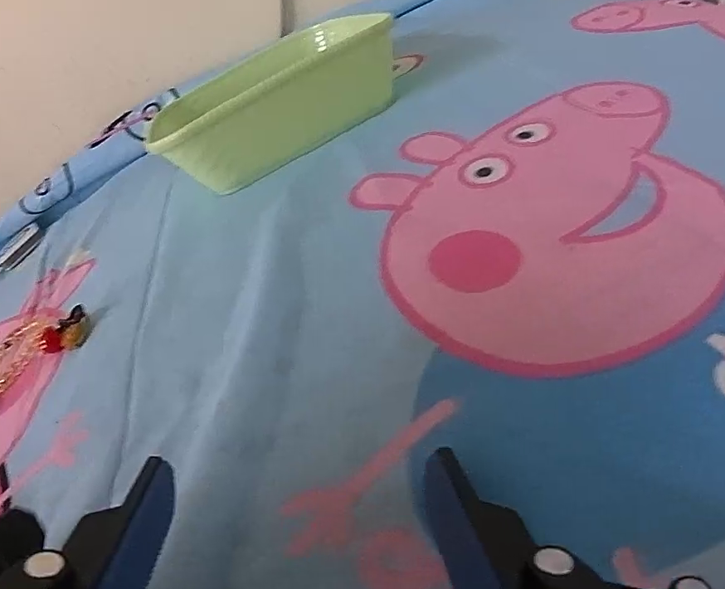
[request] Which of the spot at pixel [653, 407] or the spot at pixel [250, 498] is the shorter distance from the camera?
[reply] spot at pixel [653, 407]
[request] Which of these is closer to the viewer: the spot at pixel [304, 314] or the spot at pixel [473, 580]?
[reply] spot at pixel [473, 580]
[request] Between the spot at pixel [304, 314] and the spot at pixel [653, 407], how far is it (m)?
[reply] 0.124
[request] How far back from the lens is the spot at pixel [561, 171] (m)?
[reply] 0.191
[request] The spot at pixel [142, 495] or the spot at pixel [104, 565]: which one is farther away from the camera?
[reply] spot at pixel [142, 495]
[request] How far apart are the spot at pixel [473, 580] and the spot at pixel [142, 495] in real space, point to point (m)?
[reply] 0.067
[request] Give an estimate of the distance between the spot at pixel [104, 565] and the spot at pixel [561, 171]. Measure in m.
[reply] 0.198
